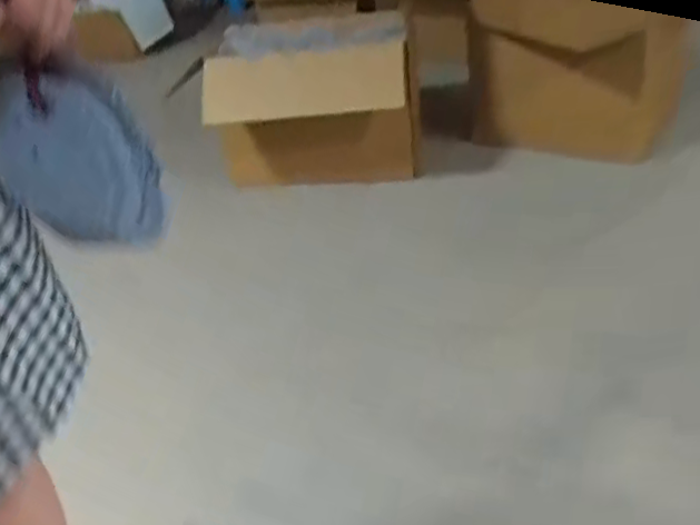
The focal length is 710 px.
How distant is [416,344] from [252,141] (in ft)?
2.929

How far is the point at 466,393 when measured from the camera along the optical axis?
1516 millimetres

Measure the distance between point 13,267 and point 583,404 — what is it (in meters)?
1.339

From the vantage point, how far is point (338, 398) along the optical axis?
1.542 m

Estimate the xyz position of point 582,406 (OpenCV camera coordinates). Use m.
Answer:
(0.511, 0.318, 1.605)

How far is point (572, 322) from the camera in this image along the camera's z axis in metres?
1.375

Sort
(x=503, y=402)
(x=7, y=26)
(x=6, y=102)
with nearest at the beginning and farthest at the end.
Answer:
(x=7, y=26) → (x=6, y=102) → (x=503, y=402)

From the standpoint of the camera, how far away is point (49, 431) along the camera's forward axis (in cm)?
61.6

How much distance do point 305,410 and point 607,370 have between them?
0.659 meters

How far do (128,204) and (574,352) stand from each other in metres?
1.149

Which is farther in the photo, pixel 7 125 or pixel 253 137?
pixel 253 137

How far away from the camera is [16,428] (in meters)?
0.580

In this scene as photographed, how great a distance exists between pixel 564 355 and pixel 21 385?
1.160 m

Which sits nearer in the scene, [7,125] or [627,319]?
[7,125]

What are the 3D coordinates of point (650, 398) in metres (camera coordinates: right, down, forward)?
(0.670, 0.305, 1.636)

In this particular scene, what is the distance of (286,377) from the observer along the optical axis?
1.496m

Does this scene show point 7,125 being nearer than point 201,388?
Yes

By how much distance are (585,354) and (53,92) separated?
126.6 centimetres

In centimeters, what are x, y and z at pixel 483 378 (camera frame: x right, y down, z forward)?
(27.4, 23.9, 148.6)

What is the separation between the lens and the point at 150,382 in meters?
1.241

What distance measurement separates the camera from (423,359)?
1445mm

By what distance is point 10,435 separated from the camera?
0.576 metres

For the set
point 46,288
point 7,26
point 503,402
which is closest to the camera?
point 7,26
